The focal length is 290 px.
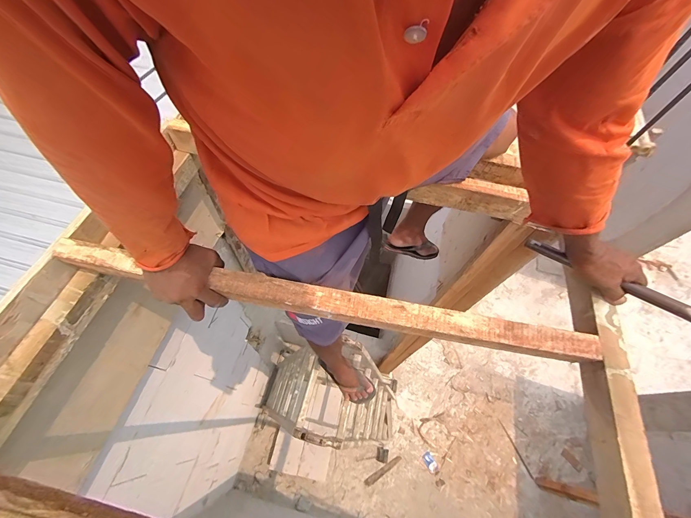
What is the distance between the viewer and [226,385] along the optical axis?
4.562ft

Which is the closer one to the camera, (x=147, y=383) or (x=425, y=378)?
(x=147, y=383)

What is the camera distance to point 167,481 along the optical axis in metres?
1.041

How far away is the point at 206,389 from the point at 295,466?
1139mm

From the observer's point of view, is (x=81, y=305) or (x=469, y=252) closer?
(x=81, y=305)

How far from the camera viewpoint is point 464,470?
6.644ft

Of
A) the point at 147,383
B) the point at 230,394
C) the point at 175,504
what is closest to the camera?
the point at 147,383

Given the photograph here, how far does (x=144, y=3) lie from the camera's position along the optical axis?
133 mm

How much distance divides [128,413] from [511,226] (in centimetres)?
102.9

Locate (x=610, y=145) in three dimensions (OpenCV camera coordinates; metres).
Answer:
(0.296, -0.127, 0.325)

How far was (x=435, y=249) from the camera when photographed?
97.6 centimetres

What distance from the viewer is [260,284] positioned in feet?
1.470

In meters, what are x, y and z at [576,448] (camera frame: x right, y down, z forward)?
(1.607, 1.318, 2.026)

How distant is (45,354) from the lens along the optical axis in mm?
445

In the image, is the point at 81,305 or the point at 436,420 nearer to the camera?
the point at 81,305

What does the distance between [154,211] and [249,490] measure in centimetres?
225.0

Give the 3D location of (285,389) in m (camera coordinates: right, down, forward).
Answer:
(-0.318, 0.694, 1.542)

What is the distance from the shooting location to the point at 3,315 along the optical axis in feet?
1.356

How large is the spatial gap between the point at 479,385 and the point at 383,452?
896 millimetres

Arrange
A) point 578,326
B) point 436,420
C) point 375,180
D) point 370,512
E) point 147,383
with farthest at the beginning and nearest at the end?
1. point 436,420
2. point 370,512
3. point 147,383
4. point 578,326
5. point 375,180

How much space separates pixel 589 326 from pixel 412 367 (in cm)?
203.7

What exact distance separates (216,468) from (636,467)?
1.764 metres

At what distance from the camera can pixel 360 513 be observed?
1.914m
